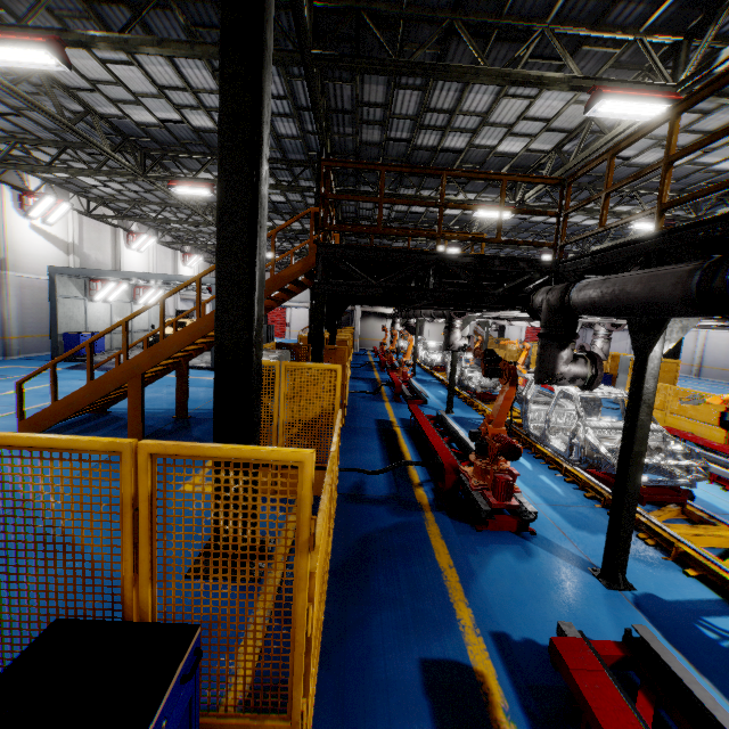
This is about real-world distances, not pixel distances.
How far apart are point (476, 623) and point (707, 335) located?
38278 millimetres

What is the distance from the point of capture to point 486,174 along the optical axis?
595cm

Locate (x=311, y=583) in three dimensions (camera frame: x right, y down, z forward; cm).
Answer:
(-32, 131, 218)

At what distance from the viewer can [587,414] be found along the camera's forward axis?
9.55m

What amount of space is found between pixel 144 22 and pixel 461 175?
810 cm

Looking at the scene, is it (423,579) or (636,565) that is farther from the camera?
(636,565)

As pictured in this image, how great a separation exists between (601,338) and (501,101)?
741 centimetres

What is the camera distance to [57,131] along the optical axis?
44.0 ft

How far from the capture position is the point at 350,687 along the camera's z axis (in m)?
3.00

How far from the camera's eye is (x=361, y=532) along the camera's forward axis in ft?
17.1

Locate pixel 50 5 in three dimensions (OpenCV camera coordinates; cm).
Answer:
(-667, -764, 775)

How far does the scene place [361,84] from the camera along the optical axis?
969cm

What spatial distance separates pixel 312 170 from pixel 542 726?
17079 mm

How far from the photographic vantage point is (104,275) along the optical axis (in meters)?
17.3

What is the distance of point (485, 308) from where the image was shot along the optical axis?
26.5ft

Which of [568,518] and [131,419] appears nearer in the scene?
[568,518]

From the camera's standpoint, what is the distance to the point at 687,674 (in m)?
2.89

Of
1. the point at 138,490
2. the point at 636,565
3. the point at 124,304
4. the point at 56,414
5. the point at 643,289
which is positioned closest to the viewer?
the point at 138,490

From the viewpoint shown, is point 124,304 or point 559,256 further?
point 124,304

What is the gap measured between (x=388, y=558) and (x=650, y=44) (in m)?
11.0

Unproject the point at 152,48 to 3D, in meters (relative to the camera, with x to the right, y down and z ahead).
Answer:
(-4.18, -6.22, 7.17)

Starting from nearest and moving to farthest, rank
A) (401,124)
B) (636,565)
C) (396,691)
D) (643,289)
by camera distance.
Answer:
(396,691) < (643,289) < (636,565) < (401,124)

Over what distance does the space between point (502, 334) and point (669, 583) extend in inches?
1098
